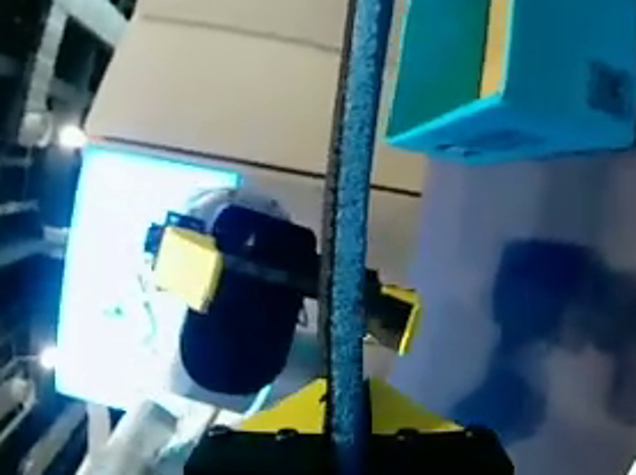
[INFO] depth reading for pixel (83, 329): 1.8 m
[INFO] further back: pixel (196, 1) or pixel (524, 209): Pixel (196, 1)
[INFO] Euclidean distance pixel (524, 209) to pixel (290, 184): 1.5 m
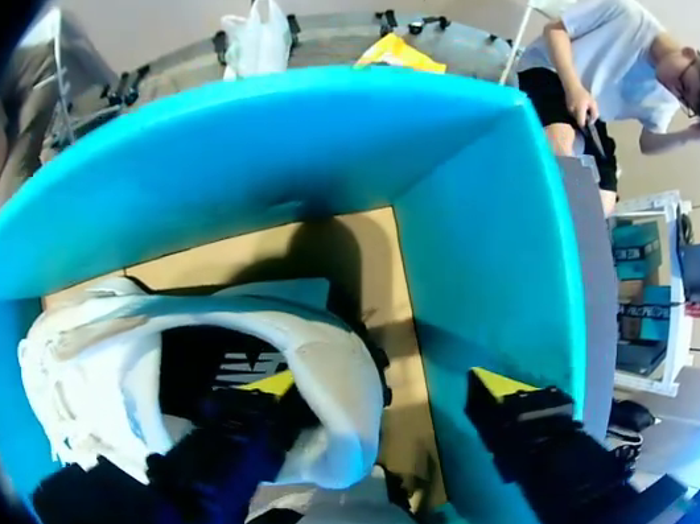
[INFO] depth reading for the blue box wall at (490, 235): 0.1 m
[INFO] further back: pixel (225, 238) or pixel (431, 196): Pixel (225, 238)
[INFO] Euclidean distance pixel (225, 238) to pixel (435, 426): 0.2 m
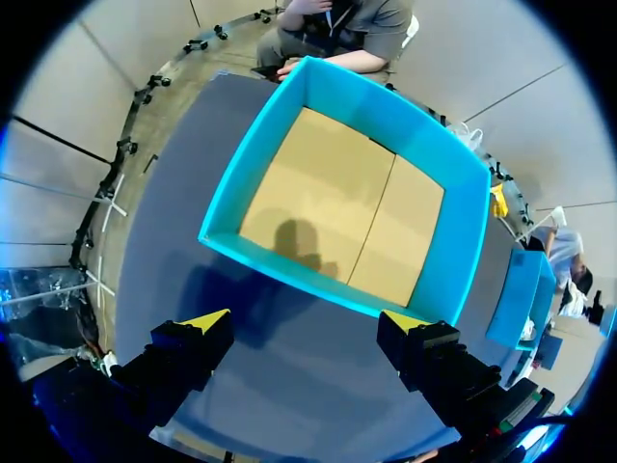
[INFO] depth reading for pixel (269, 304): 0.3 m
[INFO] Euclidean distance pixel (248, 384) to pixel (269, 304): 0.2 m
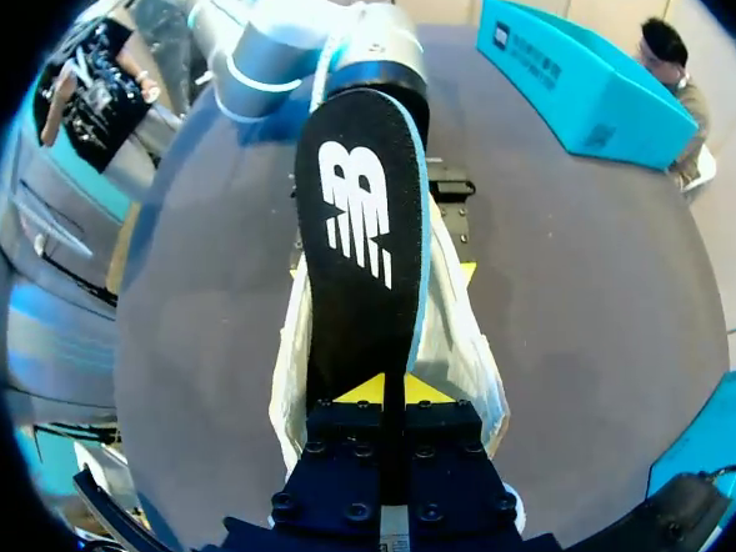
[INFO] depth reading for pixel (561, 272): 0.2 m
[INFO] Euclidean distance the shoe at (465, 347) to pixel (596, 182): 0.3 m
